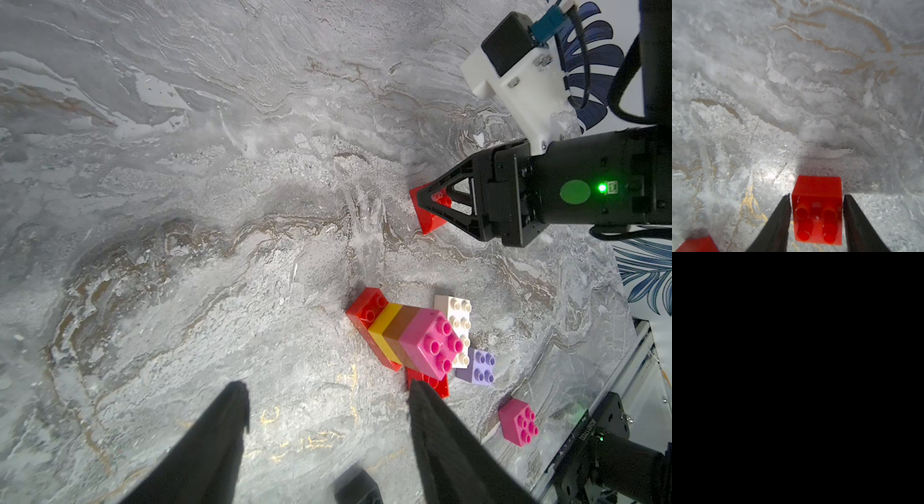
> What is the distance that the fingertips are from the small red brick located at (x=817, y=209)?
0.4 in
